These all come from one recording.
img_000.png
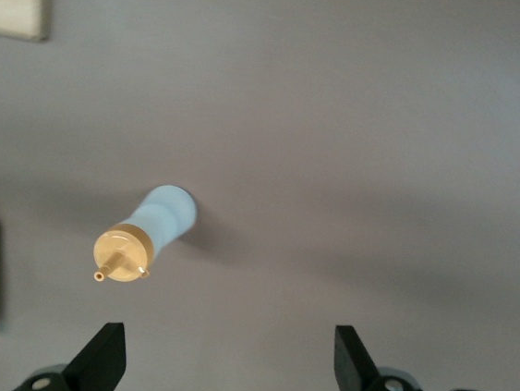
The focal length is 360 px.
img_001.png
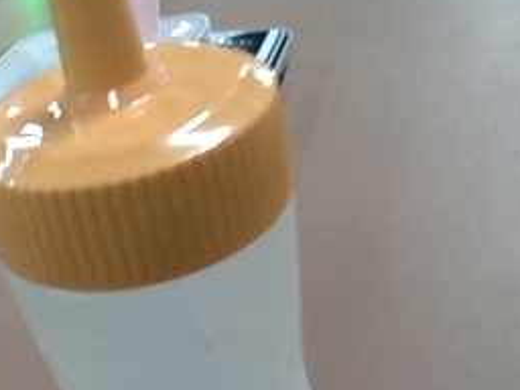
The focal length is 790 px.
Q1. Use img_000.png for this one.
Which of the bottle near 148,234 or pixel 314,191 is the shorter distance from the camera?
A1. Going with the bottle near 148,234.

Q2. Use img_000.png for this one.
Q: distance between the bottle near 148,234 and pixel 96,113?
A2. ~0.208m

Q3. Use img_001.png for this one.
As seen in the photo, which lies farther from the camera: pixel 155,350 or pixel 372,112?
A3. Probably pixel 372,112.

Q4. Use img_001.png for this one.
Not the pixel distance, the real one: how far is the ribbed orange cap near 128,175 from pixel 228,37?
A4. Roughly 0.456m.

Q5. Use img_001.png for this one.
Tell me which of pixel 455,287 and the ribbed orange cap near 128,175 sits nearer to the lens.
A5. The ribbed orange cap near 128,175, I think.

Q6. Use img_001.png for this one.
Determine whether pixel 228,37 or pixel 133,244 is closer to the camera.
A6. Pixel 133,244 sits closer.

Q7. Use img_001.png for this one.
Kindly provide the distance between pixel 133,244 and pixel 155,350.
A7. The distance is about 0.021m.

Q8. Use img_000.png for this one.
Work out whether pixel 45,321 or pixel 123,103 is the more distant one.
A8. Pixel 45,321 lies farther out.

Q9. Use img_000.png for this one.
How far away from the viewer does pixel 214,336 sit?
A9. 0.531m, roughly.

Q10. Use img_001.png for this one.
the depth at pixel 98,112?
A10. Looks like 0.116m.

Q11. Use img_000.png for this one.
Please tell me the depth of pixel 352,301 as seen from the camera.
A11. Looks like 0.498m.

